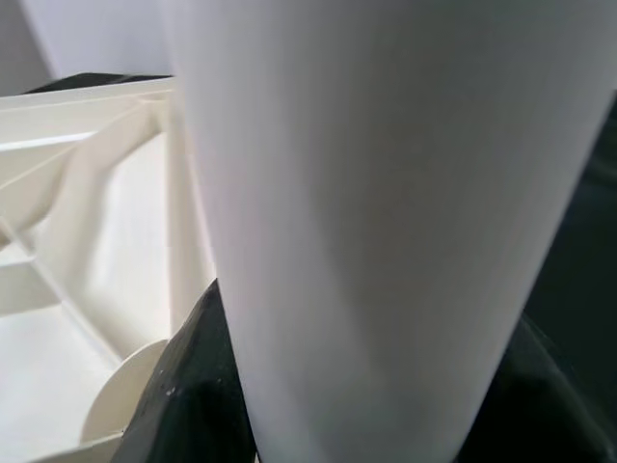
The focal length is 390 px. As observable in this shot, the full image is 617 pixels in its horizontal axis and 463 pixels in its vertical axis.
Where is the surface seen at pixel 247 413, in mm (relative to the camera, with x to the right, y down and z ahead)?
(-10, 30, 63)

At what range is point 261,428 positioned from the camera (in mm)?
62

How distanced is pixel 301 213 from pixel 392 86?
18mm

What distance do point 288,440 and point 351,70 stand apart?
53 millimetres

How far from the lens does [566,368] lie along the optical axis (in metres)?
0.06

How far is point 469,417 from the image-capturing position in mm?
60

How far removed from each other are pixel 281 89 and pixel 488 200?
2.8 cm

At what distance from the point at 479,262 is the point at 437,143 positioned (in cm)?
1.9

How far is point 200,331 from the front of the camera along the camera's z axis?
65mm

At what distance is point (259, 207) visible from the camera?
0.164 ft

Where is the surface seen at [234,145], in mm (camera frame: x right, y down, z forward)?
(-9, -10, 47)

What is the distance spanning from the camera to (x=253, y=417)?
6.3cm

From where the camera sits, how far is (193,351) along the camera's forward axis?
61 mm

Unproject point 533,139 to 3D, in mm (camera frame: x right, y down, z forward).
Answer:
(26, -10, 45)

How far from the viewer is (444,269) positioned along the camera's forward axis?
0.169ft

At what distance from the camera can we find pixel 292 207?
0.158 feet
